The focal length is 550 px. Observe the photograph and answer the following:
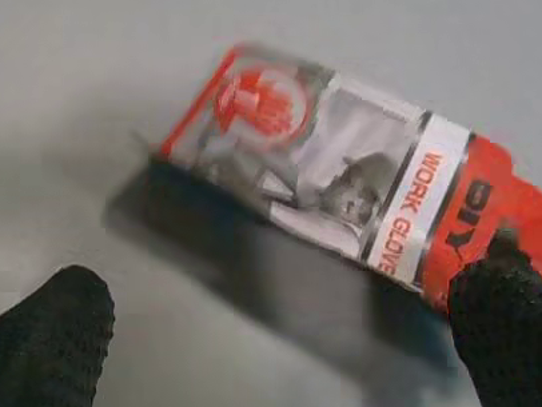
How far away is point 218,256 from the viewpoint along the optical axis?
0.450ft

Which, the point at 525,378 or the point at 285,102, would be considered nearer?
the point at 525,378

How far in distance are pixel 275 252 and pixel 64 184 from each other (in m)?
0.059

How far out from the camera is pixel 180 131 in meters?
0.139

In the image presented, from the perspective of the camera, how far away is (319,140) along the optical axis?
5.15 inches

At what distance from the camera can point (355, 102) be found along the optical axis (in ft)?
0.453

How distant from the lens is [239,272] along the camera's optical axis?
136 mm

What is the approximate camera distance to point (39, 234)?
0.433ft

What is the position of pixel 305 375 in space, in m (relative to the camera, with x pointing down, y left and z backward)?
(0.040, -0.008, -0.125)

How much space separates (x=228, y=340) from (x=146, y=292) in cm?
2.3

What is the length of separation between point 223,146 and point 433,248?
0.177 feet

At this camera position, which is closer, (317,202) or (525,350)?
(525,350)

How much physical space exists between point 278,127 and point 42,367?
0.082m

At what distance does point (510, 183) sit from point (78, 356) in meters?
0.107

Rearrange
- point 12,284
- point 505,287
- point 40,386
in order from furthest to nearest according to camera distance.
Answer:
point 12,284
point 505,287
point 40,386

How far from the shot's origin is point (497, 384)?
80mm

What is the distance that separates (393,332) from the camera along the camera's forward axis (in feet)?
0.443

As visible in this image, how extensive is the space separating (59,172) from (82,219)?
1.6cm

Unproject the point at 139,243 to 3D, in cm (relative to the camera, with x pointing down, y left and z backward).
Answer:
(1.0, 3.4, -13.6)

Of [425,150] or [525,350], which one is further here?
[425,150]

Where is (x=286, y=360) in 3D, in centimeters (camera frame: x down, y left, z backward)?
(3.7, -0.4, -12.5)

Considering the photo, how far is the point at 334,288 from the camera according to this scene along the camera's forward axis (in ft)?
0.453

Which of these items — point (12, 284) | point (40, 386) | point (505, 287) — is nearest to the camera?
point (40, 386)
